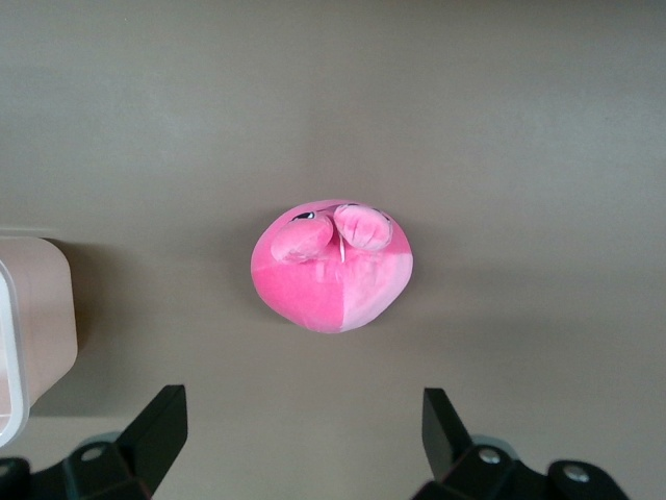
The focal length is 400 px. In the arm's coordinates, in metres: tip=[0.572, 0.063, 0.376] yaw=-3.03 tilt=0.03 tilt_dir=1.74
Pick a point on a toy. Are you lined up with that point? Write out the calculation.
Toy: at (331, 265)
Where the gripper would land: (321, 278)
Offset right in the picture ≈ 0.010 m
Offset up in the picture ≈ 0.013 m
Picture right, in the arm's axes = (cos(yaw), sin(yaw)) = (cos(-3.03), sin(-3.03)) = (-0.994, -0.111)
Picture up, in the arm's axes = (-sin(yaw), cos(yaw)) = (0.111, -0.994)
Move = offset right × picture right + offset up × picture up = 0.010 × (-0.994, -0.111) + 0.013 × (0.111, -0.994) = (-0.008, -0.014) m
Goal = tip + move = (0.572, 0.063) + (-0.008, -0.014) = (0.564, 0.049) m
Distance to move = √((-0.008)² + (-0.014)²) = 0.016 m
Lined up (within 0.02 m)? 0.016 < 0.02, so yes
